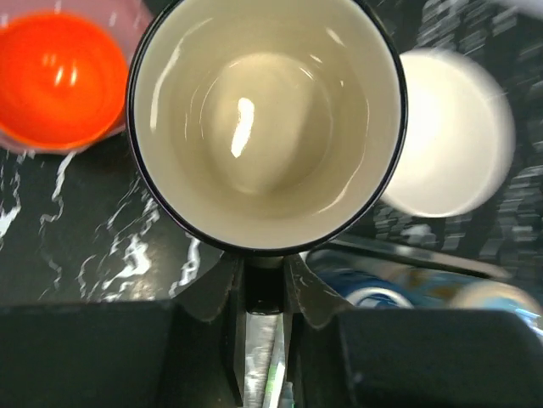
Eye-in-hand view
### Give the depth of the mug seen at (265,119) relative to the camera.
The mug seen at (265,119) sits about 12.6cm away.

### Where along the depth axis is point (312,354), counting from the camera?
It's 6.5cm away.

### What's the range from the camera to point (400,212)?
Maybe 37.1cm.

